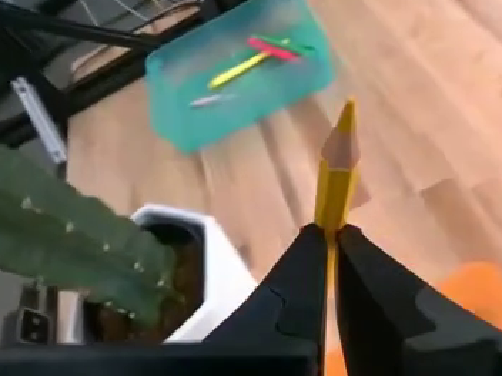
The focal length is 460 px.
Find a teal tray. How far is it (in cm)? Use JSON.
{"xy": [210, 50], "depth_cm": 74.0}
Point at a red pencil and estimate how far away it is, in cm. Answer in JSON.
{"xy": [267, 47], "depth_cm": 70.7}
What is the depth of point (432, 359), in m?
0.053
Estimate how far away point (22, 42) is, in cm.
74.1
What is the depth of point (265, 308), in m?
0.066
